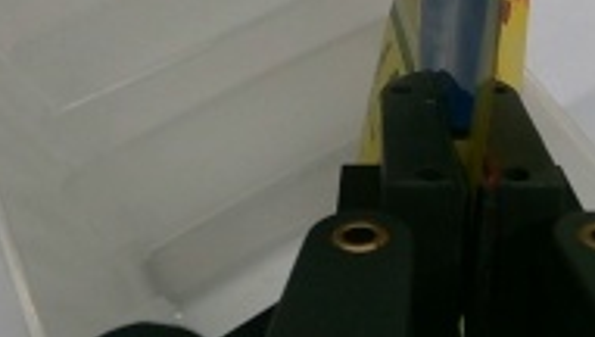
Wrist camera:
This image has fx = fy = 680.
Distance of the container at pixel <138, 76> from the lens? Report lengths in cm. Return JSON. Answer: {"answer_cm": 20.2}
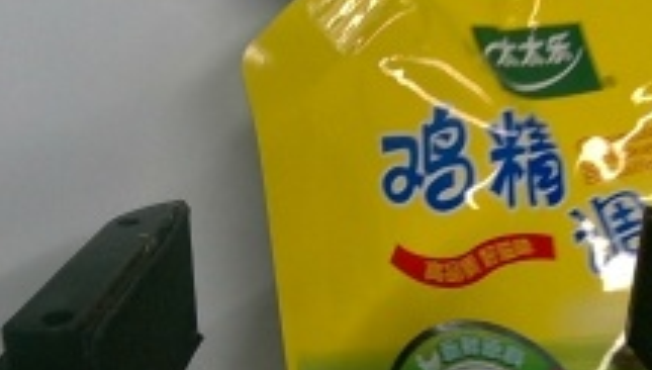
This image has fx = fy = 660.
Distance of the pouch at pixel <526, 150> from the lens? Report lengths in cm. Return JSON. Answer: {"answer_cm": 14.1}
